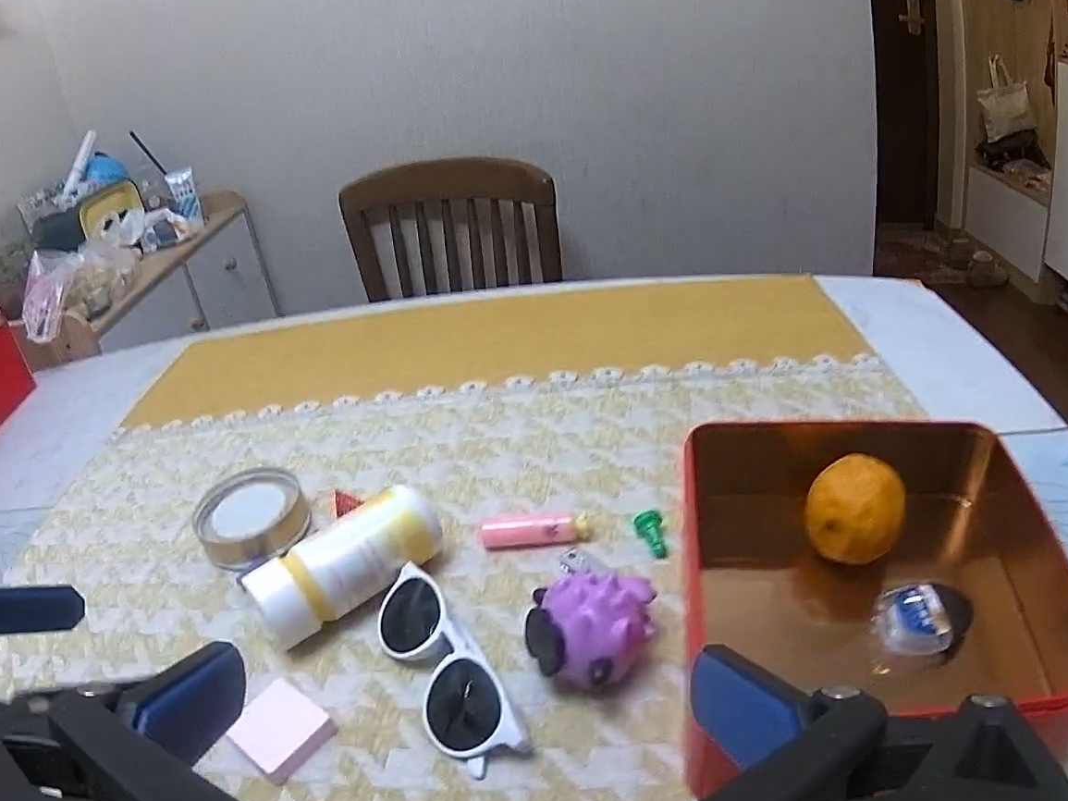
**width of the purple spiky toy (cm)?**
5.8 cm

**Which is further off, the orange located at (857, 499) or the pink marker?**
the pink marker

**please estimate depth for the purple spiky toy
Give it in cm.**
28.3 cm

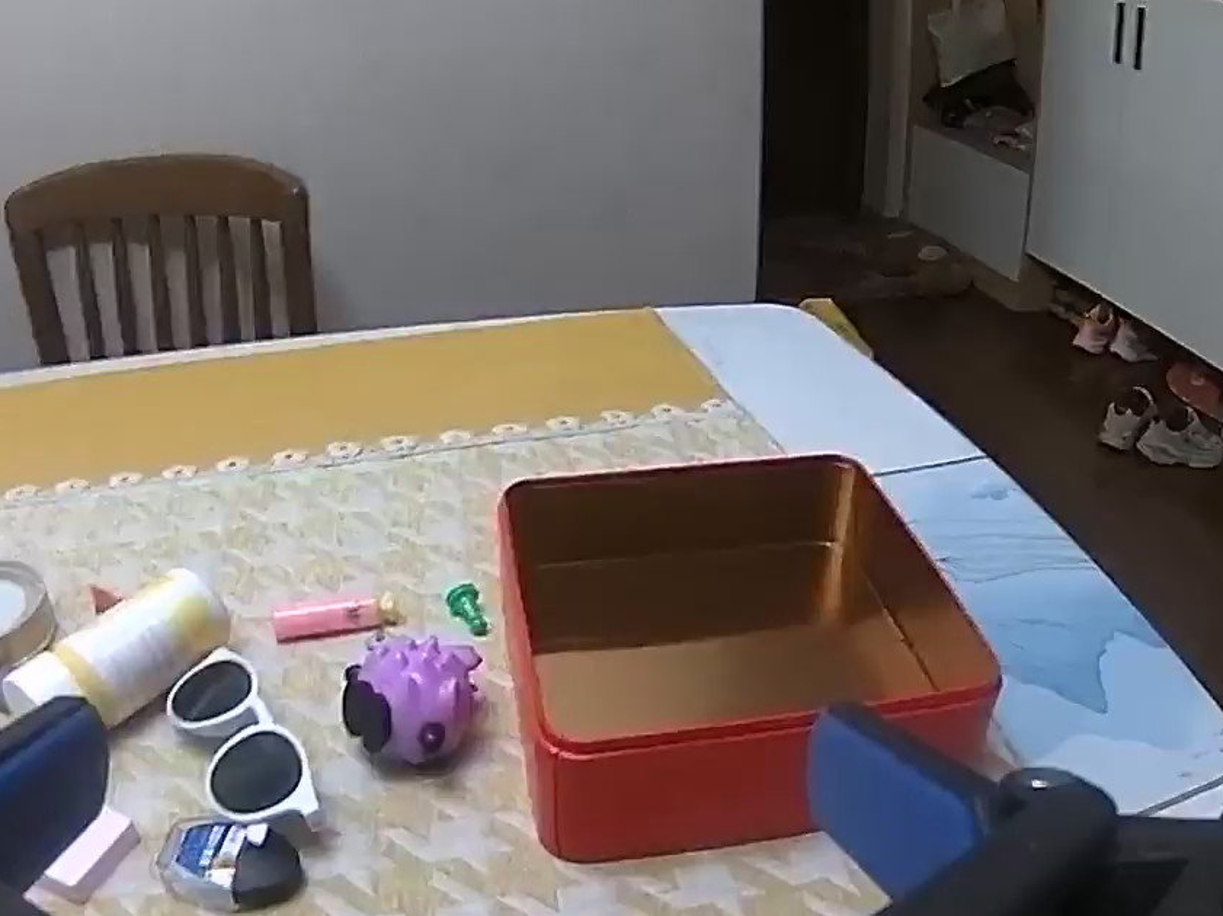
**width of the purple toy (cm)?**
5.4 cm

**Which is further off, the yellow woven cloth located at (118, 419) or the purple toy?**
the yellow woven cloth

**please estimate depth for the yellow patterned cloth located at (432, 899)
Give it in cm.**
37.8 cm

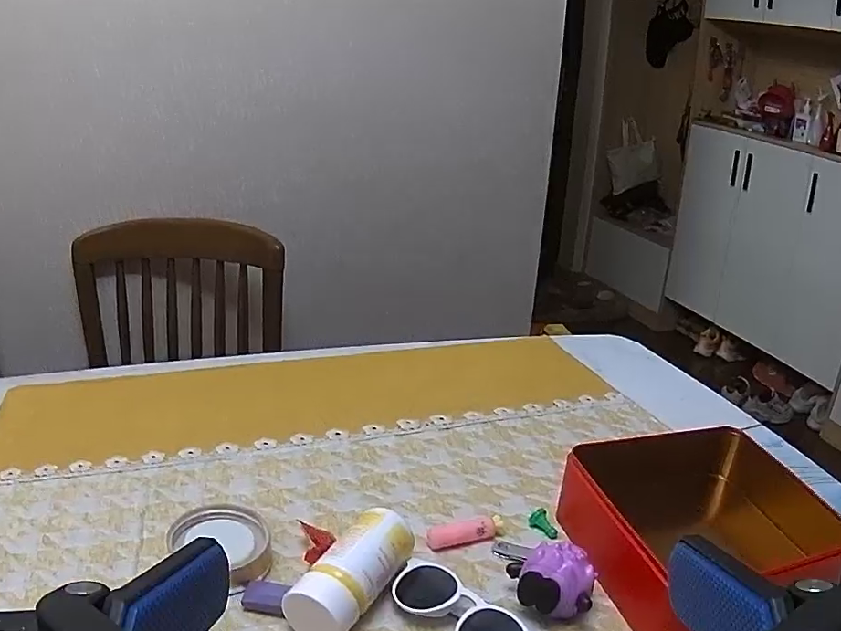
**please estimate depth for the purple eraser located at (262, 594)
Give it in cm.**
43.2 cm

